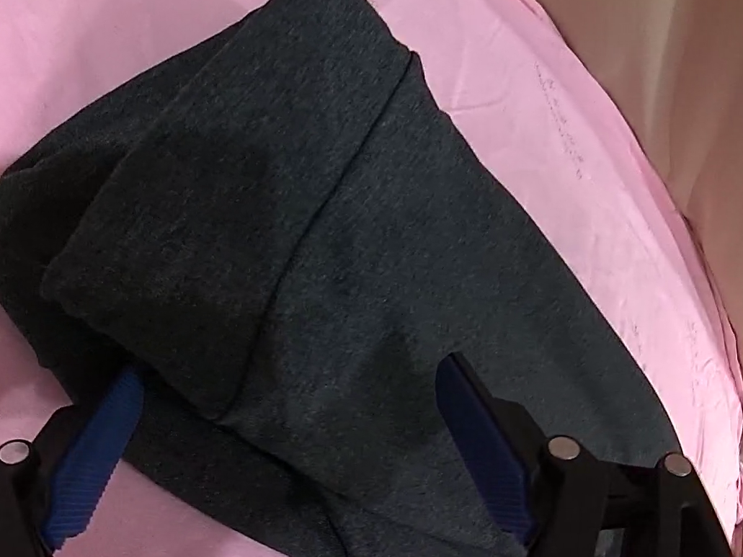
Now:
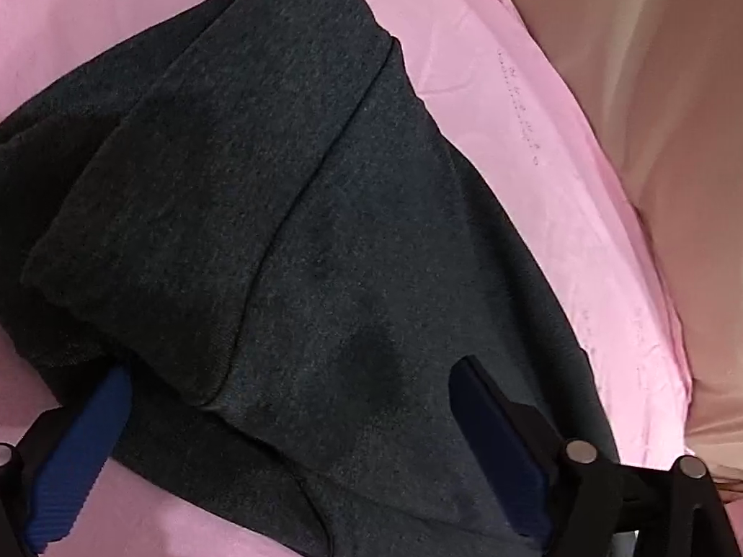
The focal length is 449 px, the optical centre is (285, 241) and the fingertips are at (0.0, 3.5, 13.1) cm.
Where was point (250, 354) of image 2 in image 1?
[266, 369]
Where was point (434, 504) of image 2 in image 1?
[465, 527]
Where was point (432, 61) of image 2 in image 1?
[464, 77]
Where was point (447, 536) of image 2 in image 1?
out of view
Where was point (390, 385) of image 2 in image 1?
[417, 405]
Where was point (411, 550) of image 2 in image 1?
out of view
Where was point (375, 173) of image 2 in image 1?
[398, 188]
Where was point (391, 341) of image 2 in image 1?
[418, 359]
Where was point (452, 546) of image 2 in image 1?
out of view
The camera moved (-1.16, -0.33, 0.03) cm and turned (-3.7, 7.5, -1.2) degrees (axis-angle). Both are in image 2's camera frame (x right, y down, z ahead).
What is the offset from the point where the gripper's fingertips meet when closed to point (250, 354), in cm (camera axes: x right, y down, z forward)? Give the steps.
Same point in image 1: (266, 369)
Lens distortion: small
Corrected for the turn = (266, 369) rotated by (3.7, -7.5, 1.2) degrees = (205, 339)
Shift in x = 205 − 250 = -45 px
Pixels from centre = 205 − 285 = -80 px
Depth = (focal length × move right − pixels from centre × move ahead) / shift = (449 × (-1.16) − (-80) × 0.03) / (-45) = (-520.84 − (-2.4)) / (-45) = -518.44 / (-45) = 11.5 cm
Right of the camera = (x − centre x) × depth / focal length = (250 − 285) × 11.5 / 449 = -0.9 cm
Down from the camera = (y − centre y) × depth / focal length = (354 − 241) × 11.5 / 449 = 2.9 cm
Offset = (right, down, depth) − fingertips = (-0.9, 2.9, 11.5) − (0.0, 3.5, 13.1) = (-0.9, -0.6, -1.6) cm
Is that point where the fingertips would close? yes
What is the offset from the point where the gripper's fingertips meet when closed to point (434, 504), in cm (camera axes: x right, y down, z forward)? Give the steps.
Same point in image 1: (465, 527)
Lens distortion: too large to triangulate
Depth by eye ≈ 14.1 cm
Right of the camera ≈ 5.6 cm
Down from the camera ≈ 9.9 cm
Offset = (right, down, depth) − fingertips = (5.6, 9.9, 14.1) − (0.0, 3.5, 13.1) = (5.6, 6.4, 1.0) cm
Is that point where the fingertips would close? no
